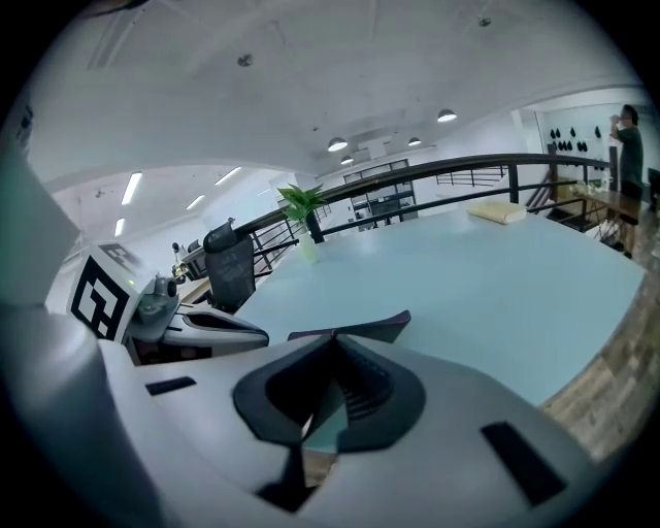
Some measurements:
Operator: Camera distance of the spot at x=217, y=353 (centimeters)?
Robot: The depth is 10.2 centimeters.
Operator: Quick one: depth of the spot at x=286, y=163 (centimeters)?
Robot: The spot at x=286, y=163 sits about 377.2 centimeters away.
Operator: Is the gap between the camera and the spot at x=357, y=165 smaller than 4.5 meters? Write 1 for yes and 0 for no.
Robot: 0
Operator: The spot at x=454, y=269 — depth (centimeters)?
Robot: The depth is 30.6 centimeters.
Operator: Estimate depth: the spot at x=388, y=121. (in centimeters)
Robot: That's 420.8 centimeters.
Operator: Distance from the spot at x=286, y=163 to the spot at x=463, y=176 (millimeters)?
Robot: Somewhere around 6062 millimeters.
